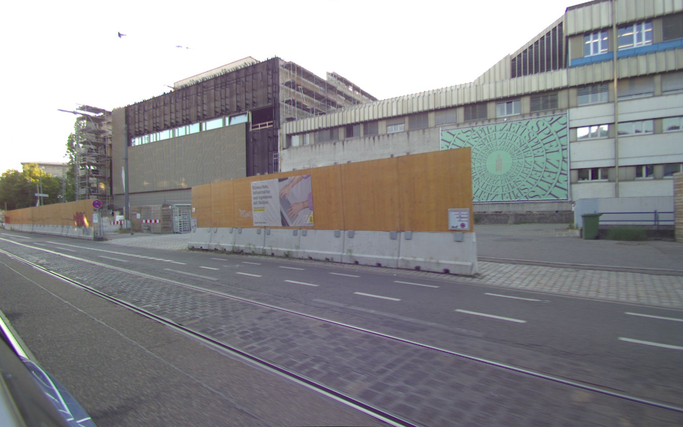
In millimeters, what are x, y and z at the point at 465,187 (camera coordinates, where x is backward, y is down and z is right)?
(-8489, -575, 3093)

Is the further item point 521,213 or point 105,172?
point 105,172

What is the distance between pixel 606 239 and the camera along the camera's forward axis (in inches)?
566

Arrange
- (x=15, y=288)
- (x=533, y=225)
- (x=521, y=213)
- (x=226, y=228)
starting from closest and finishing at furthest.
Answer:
1. (x=15, y=288)
2. (x=226, y=228)
3. (x=533, y=225)
4. (x=521, y=213)

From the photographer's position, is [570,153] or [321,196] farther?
[570,153]

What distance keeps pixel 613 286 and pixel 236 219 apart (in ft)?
41.0

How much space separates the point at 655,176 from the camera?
23892 mm

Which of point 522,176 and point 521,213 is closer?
point 521,213

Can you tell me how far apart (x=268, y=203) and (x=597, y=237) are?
1300 cm

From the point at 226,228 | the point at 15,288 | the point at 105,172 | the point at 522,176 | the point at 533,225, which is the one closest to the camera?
the point at 15,288

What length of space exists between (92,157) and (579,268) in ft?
234

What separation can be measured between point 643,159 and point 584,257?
20.0 metres

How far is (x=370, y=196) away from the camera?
10296mm

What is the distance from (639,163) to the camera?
79.2ft

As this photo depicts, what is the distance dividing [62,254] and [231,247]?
24.5 ft

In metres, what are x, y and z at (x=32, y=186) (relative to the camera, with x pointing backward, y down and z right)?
(-72.32, -4.99, -61.97)

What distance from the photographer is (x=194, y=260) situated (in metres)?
12.8

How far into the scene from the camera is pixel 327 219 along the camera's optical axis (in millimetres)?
11456

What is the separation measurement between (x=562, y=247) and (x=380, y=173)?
7047 mm

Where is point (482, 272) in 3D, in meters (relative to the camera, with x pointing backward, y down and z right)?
(-8.87, 1.47, 3.65)

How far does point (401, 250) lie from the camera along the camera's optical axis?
965 centimetres

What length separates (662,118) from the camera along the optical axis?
2369cm

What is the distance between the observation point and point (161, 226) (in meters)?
30.7
